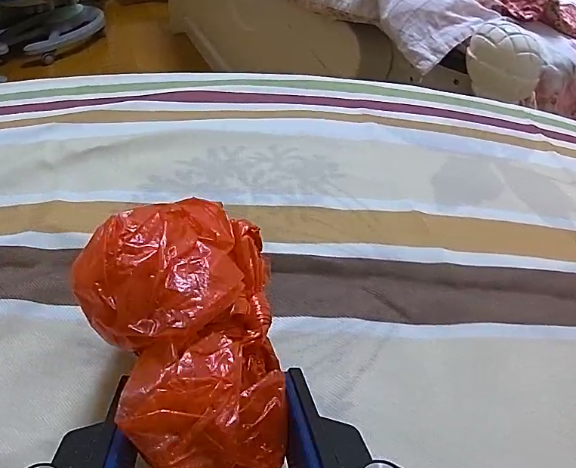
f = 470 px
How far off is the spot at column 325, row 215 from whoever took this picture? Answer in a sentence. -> In this image, the depth of the spot at column 325, row 215 is roughly 19.7 centimeters.
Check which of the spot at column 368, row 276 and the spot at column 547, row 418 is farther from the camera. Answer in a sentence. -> Measured from the camera, the farther of the spot at column 368, row 276 and the spot at column 547, row 418 is the spot at column 368, row 276.
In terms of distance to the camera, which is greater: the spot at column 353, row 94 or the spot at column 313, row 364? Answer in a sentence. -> For the spot at column 353, row 94 versus the spot at column 313, row 364, the deeper object is the spot at column 353, row 94.
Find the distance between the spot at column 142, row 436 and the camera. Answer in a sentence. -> The camera sees the spot at column 142, row 436 at a depth of 7.7 centimeters.
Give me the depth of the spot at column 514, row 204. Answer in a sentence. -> The camera is separated from the spot at column 514, row 204 by 22.0 centimeters.
